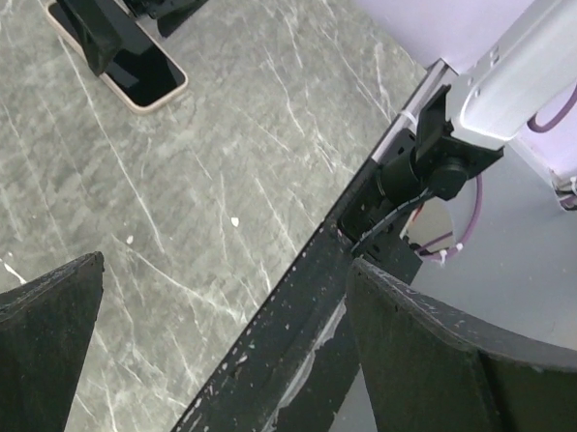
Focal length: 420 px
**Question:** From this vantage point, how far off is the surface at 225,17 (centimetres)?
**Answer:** ~51cm

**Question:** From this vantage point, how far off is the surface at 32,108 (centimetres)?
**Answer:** ~36cm

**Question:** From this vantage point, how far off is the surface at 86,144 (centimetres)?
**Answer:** ~37cm

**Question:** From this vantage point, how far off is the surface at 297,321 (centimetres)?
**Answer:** ~42cm

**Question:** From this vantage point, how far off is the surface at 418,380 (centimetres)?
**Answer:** ~9cm

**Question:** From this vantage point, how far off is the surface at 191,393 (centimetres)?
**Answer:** ~35cm

